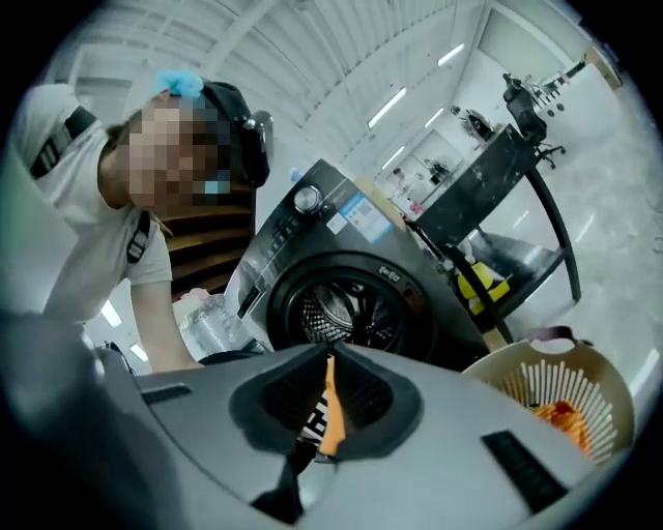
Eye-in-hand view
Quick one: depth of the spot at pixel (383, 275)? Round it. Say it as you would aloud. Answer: thirty-five centimetres
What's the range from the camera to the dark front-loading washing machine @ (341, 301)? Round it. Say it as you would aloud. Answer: eighty-eight centimetres
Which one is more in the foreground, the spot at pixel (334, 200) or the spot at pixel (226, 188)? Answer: the spot at pixel (334, 200)
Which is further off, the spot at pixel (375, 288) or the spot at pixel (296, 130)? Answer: the spot at pixel (296, 130)
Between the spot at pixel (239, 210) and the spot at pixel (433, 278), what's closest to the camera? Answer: the spot at pixel (433, 278)
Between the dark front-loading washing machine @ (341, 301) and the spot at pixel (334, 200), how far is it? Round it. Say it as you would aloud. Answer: sixty-four centimetres
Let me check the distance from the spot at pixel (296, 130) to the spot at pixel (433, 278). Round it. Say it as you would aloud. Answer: two hundred sixty-nine centimetres
